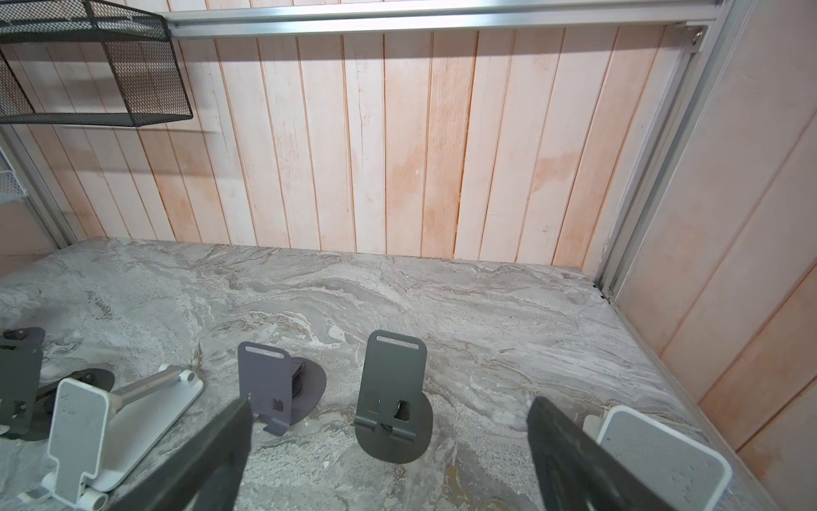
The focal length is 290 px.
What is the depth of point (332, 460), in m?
0.278
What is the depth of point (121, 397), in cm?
27.4
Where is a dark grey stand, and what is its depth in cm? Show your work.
Location: (392, 423)
Opposite edges: (386, 461), (408, 336)
Size in pixels = √((408 − 386)² + (461 − 336)²) = 127 px
Actual size ≈ 12.0 cm
Distance from the camera = focal length × actual size / size in pixels = 290 × 12.0 / 127 = 27.4 cm
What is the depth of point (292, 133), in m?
0.520
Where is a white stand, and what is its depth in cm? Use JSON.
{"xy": [100, 440], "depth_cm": 24.0}
